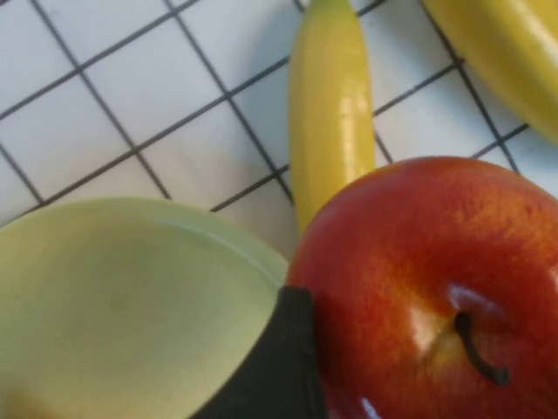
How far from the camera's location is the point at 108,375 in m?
0.262

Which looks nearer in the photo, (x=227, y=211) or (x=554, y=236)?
(x=554, y=236)

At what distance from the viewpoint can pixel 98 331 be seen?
0.850 ft

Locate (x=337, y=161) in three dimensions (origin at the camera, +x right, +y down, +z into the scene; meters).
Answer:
(0.024, -0.021, 0.203)

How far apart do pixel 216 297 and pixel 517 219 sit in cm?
17.9

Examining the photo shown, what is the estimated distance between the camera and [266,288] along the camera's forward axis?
0.253m

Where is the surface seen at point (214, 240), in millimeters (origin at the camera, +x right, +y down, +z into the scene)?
(-29, 11, 252)

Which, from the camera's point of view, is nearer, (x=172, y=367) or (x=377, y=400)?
(x=377, y=400)

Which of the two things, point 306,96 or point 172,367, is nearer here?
point 306,96

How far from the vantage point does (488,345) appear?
0.317 ft

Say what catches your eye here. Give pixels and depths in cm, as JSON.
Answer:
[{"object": "apple", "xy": [436, 279], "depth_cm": 9.9}, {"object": "yellow plate", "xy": [114, 298], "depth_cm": 25.6}]

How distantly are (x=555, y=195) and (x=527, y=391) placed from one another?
0.634ft

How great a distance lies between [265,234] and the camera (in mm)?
257

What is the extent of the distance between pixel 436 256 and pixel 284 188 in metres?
0.160

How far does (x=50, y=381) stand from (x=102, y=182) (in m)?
0.102

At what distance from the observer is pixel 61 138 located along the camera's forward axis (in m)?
0.254

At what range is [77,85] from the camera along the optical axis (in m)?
0.252

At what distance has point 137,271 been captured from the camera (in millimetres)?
254
